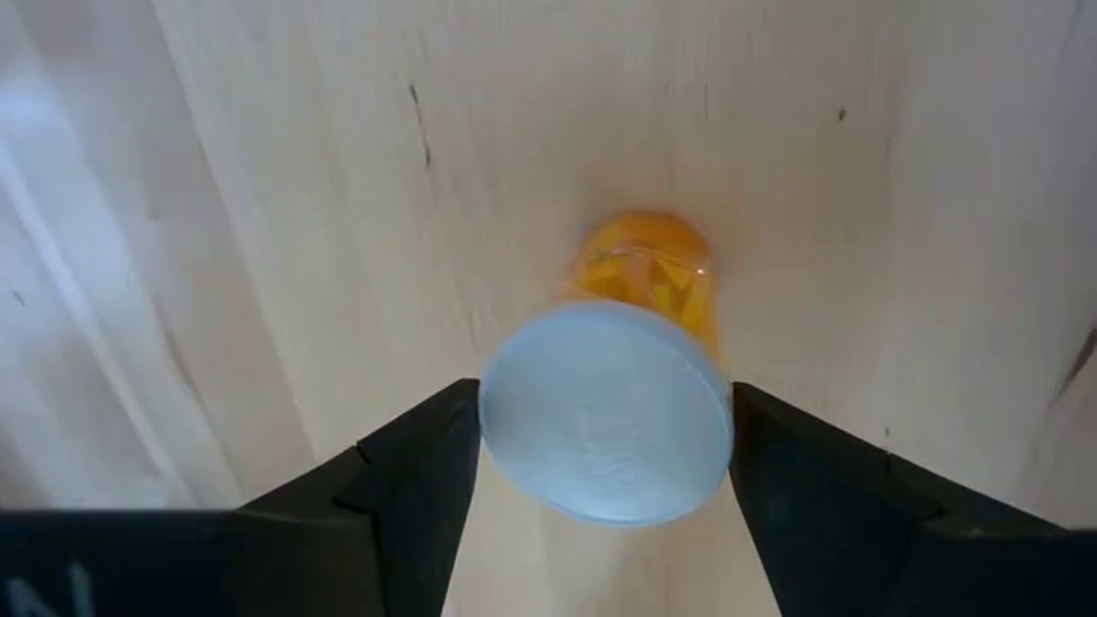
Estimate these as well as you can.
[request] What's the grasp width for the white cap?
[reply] 1.7 inches
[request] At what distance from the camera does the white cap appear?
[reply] 3.6 inches
